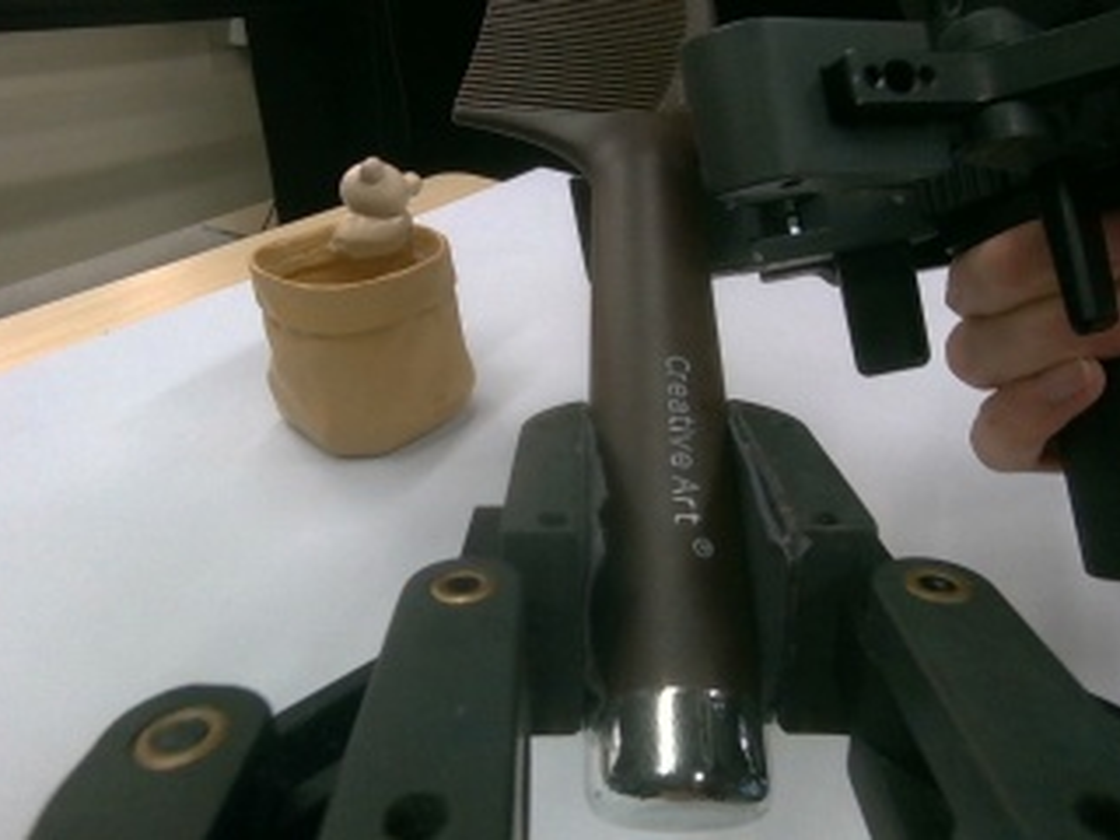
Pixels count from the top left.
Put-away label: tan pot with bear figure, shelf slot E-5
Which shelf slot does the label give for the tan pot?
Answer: The label gives shelf slot E-5.
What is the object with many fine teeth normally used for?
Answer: Combing hair
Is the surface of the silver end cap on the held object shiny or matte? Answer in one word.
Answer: Shiny
How far should the jaws open to grab the little bear at 376,197?
Answer: 2.6 cm
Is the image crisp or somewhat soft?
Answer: Somewhat soft and grainy
